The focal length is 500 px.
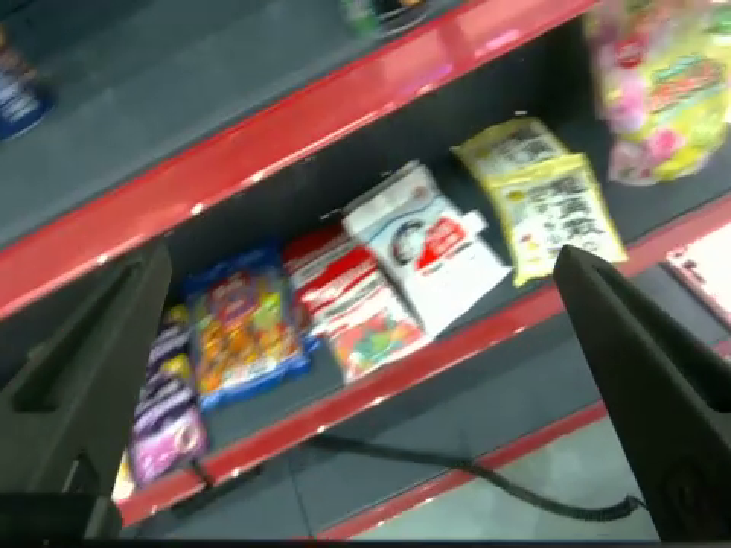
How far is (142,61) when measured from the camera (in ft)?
1.434

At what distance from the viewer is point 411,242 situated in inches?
27.50

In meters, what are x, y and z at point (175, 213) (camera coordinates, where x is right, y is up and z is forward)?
(-0.133, 0.042, 0.341)

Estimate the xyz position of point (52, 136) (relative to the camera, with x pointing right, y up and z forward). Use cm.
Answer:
(-26.6, 11.7, 40.6)

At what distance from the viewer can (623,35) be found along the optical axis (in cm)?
60.5

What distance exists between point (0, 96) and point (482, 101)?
0.628 m

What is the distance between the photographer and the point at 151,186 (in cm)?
33.1

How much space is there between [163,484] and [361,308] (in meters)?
0.359

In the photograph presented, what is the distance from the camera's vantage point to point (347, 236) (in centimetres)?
77.2

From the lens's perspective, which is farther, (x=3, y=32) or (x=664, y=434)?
(x=3, y=32)

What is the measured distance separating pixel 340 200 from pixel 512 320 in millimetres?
328

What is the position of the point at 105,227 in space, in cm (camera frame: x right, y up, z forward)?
(-18.1, 3.2, 33.4)

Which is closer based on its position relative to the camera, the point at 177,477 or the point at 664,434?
the point at 664,434

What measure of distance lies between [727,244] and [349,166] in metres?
0.809

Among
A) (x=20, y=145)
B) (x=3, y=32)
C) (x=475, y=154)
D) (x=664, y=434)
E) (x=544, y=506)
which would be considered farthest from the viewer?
(x=544, y=506)

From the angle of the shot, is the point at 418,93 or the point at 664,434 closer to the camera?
the point at 664,434

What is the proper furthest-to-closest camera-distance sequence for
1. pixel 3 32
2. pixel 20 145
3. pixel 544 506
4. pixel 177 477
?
pixel 544 506 → pixel 177 477 → pixel 3 32 → pixel 20 145

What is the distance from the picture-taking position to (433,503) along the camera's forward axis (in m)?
0.984

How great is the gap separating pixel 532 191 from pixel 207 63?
0.491 metres

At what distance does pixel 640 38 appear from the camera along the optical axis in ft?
1.977

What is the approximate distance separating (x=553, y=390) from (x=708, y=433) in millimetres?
972

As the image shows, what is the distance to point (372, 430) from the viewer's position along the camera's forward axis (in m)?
1.013

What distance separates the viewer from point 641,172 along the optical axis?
69.5cm
